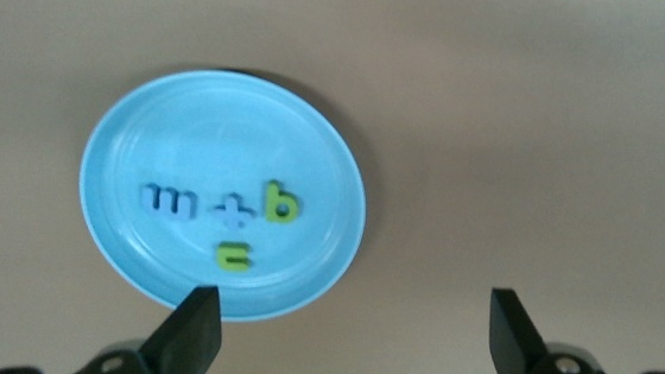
The approach depth from the fingertips to the blue plate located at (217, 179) is about 18.1 cm.
With respect to the gripper tips, the lateral displacement of the blue plate is 11.4 cm to the left.
In my own camera frame, to point at the blue plate I have to go up.
